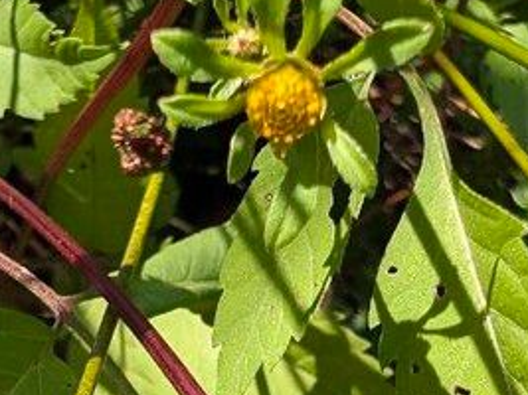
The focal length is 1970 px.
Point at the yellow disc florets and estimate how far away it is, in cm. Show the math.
Position in the image: (285, 103)
Opposite edges: (267, 139), (305, 64)
Apparent span = sqrt((305 - 267)^2 + (139 - 64)^2) = 84 px
True span: about 1.1 cm
Distance = focal length * true span / apparent span = 1970 * 1.1 / 84 = 25.8 cm
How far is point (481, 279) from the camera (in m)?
0.29
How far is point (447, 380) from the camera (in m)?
0.29
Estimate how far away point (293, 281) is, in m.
0.27
